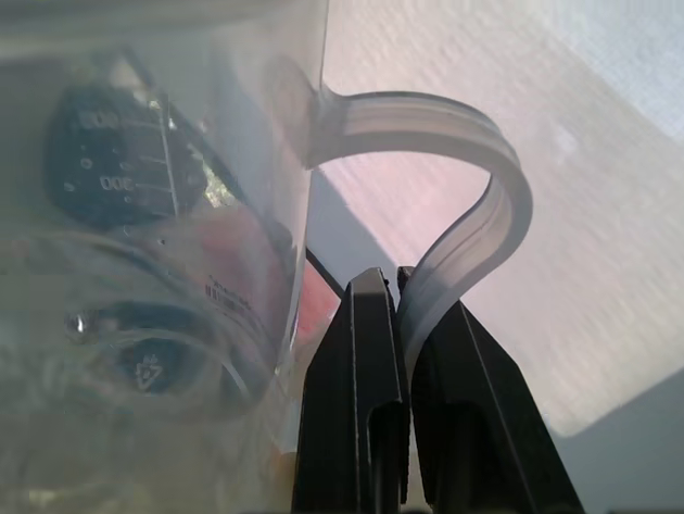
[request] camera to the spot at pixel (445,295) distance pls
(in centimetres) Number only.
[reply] 7.3
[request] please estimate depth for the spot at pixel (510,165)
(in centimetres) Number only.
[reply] 6.7
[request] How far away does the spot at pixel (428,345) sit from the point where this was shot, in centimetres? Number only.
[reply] 7.3
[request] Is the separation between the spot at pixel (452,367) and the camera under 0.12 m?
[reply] Yes
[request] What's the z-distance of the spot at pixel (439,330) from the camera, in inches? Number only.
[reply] 2.7
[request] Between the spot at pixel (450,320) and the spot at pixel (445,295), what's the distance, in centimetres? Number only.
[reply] 0.4
